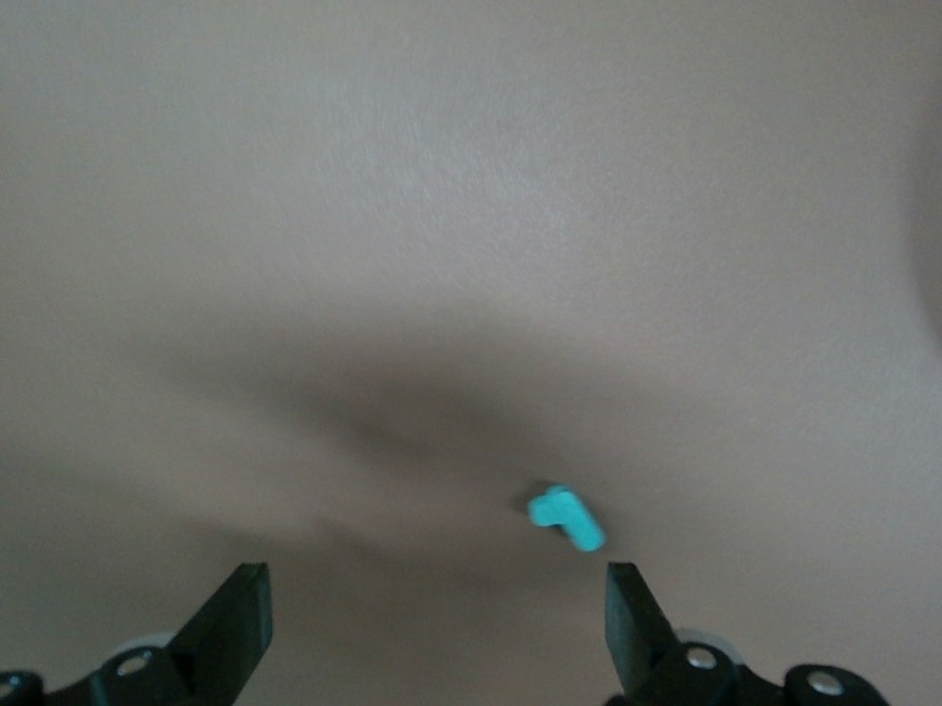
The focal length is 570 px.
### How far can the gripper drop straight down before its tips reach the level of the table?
Around 41 mm

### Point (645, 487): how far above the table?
Around 0 mm

